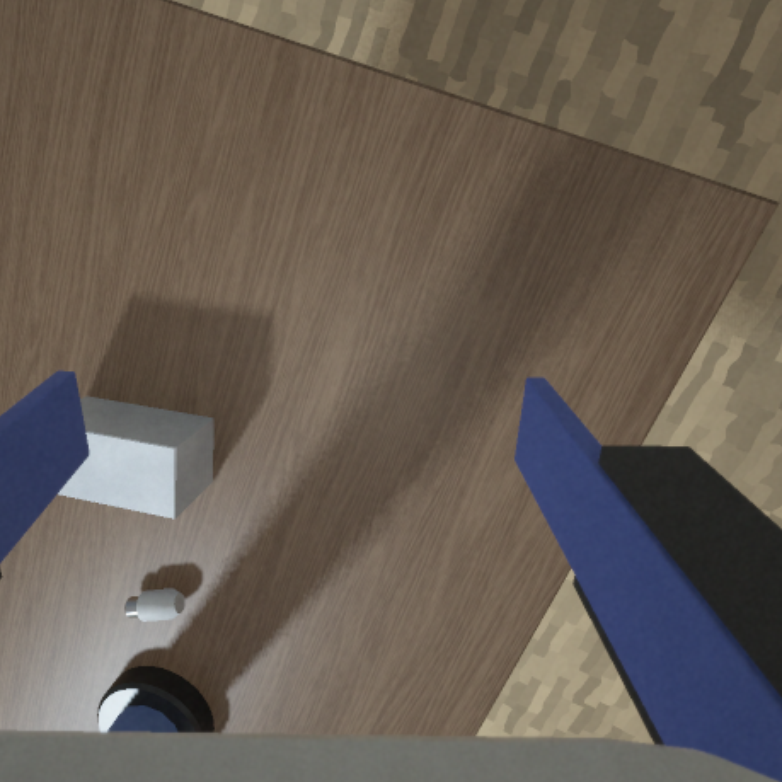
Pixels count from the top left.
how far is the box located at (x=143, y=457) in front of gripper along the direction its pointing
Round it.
16 cm

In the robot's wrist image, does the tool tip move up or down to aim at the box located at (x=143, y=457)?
down

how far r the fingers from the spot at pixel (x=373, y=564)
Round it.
26 cm

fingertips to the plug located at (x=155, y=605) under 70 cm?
yes

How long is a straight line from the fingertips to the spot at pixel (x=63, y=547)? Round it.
37 cm

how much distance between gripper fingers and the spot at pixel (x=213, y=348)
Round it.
23 cm

